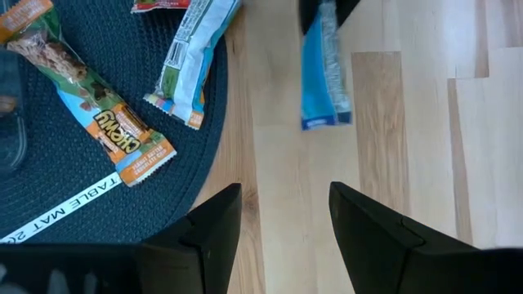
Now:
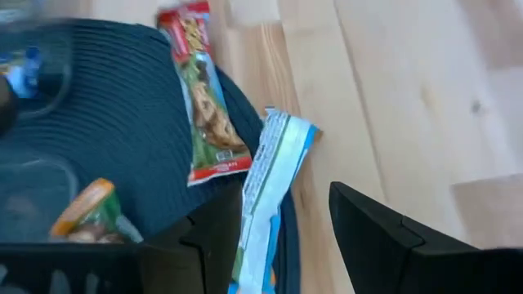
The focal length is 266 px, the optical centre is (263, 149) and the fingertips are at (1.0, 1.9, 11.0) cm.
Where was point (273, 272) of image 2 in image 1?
[202, 93]
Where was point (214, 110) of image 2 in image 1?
out of view
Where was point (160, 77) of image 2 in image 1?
out of view
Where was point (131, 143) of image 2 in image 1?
out of view
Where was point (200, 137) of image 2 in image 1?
out of view
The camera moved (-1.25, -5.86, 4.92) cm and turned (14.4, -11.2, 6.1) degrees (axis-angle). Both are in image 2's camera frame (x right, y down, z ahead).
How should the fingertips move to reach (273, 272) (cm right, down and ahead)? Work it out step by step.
Match in image 1: (202, 93)
Lens distortion: small
Without the rotation = (202, 93) rotated by (-14.4, 11.2, -6.1) degrees = (254, 165)
Parallax in y = 165 - 272 = -107 px
Pixels from centre = 165 - 149 = 16 px
Depth = (focal length · move down - pixels from centre · move ahead) / parallax = (266 · (-5.86) - 16 · 4.92) / (-107) = (-1558.76 - 78.72) / (-107) = -1637.48 / (-107) = 15.3 cm
Right of the camera = (x - centre x) · depth / focal length = (273 - 263) · 15.3 / 266 = 0.6 cm
Down from the camera = (y - centre y) · depth / focal length = (272 - 149) · 15.3 / 266 = 7.1 cm
From the fingertips = (right, down, depth) - fingertips = (0.6, 7.1, 15.3) - (1.0, 1.9, 11.0) = (-0.4, 5.2, 4.3) cm
Between the fingers? no
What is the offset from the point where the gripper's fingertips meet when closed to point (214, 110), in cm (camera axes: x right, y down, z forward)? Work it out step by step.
Match in image 1: out of view, so can't triangulate
Estimated depth ≈ 17.0 cm
Right of the camera = (x - centre x) · depth / focal length = (214 - 263) · 17.0 / 266 = -3.1 cm
Down from the camera = (y - centre y) · depth / focal length = (110 - 149) · 17.0 / 266 = -2.5 cm
From the fingertips = (right, down, depth) - fingertips = (-3.1, -2.5, 17.0) - (1.0, 1.9, 11.0) = (-4.1, -4.4, 6.0) cm
Between the fingers? no
